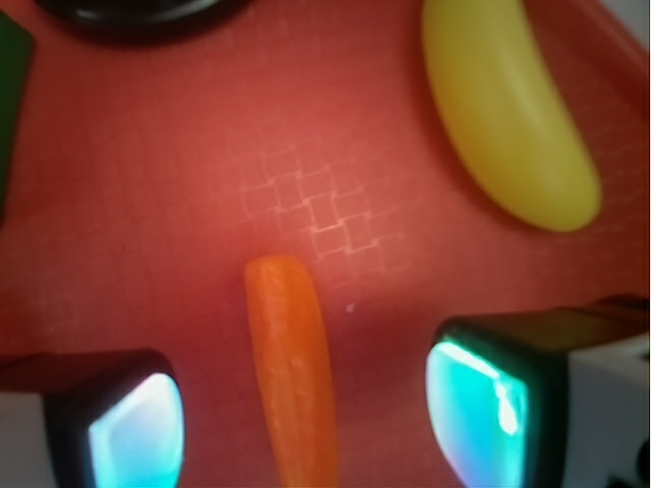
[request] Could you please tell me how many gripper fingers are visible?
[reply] Two gripper fingers are visible.
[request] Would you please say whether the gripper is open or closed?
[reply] It is open.
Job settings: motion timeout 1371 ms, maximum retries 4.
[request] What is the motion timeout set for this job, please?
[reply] 1371 ms
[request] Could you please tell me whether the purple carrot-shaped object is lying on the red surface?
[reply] The carrot-shaped object is lying on the red surface, but it is orange rather than purple.
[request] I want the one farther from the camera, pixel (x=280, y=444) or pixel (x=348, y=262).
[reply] Pixel (x=348, y=262)
